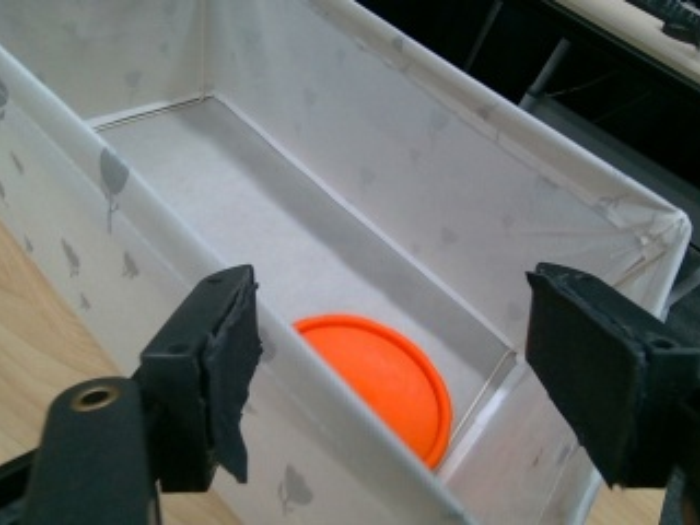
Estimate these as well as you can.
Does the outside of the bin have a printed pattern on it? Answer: Yes, it has a grey leaf-like or plant-like pattern.
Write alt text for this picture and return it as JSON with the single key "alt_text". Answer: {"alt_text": "Black gripper fingers above a pale fabric bin holding a round orange object"}
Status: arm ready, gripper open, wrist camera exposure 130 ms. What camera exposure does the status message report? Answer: 130 ms
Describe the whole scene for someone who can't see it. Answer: Two dark gripper fingers reach over a long, pale fabric bin printed with grey plant-like shapes. A round orange object lies on the floor of the bin near one end. The bin sits on a light wood-look surface, with a dark, cluttered area behind it.
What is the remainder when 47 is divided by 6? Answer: The remainder is 5, since 6 times 7 is 42.
How far is the flat orange round disc at (379,383) away from the surface at (399,445)? In inches, please. Answer: That's roughly 8.8 inches.
Depth to the flat orange round disc at (379,383), please. In inches, please. Answer: Estimated at 14.6 inches.
Given the surface at (554,110) and the surface at (191,250), return the one closer to the camera. Answer: The surface at (191,250) is in front.
If I'm looking through this camera, how far away is the surface at (136,165)? In inches, please. Answer: Close to 18.0 inches.
